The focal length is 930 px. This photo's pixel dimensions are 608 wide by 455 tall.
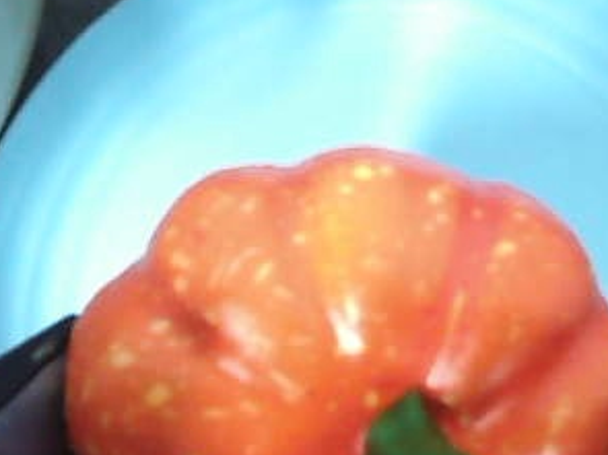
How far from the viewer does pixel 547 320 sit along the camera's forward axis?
105 millimetres

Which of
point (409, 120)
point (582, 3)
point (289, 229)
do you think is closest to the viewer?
point (289, 229)

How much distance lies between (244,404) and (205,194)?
1.05 inches

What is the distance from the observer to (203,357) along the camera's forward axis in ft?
0.341

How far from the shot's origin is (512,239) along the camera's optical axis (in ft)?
0.356

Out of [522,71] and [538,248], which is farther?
[522,71]

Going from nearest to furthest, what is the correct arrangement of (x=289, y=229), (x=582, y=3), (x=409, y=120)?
(x=289, y=229)
(x=582, y=3)
(x=409, y=120)

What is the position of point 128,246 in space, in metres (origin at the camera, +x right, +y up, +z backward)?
(-0.045, -0.005, -0.245)

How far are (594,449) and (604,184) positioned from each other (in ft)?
0.438

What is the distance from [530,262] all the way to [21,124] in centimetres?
15.6

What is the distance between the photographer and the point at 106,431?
10.7 centimetres

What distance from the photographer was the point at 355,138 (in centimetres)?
24.0

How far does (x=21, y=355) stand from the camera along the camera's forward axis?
0.381 ft

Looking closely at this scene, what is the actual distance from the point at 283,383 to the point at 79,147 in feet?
0.501

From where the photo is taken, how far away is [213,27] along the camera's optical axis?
236mm

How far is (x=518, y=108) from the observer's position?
23.3cm

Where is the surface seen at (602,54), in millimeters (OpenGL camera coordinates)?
(73, 42, -222)

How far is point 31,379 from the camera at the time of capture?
0.362 feet

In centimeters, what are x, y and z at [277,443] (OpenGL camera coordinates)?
(-0.3, -2.3, -10.0)

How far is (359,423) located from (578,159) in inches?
5.87

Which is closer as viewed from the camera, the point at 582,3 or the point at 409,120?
the point at 582,3

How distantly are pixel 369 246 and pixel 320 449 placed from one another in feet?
0.073

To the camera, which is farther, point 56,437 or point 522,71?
point 522,71
